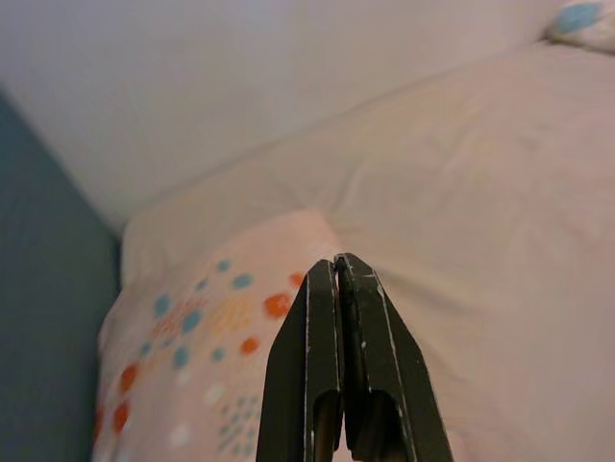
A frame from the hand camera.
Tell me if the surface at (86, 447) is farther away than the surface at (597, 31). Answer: No
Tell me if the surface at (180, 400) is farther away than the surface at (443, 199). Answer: No
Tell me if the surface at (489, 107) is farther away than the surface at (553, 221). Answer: Yes
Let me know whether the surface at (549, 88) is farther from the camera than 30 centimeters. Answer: Yes
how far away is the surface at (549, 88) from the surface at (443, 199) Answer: Approximately 43.0 centimeters
